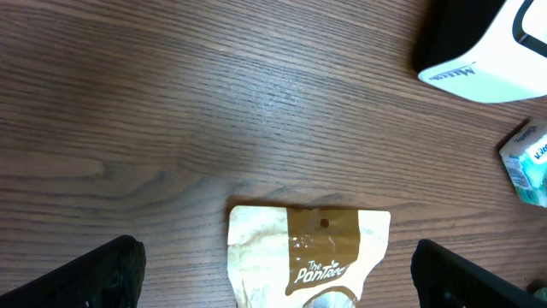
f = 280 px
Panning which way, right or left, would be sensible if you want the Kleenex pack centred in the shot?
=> right
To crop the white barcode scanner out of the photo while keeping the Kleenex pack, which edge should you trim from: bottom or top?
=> top
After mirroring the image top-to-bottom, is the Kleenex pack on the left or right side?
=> right
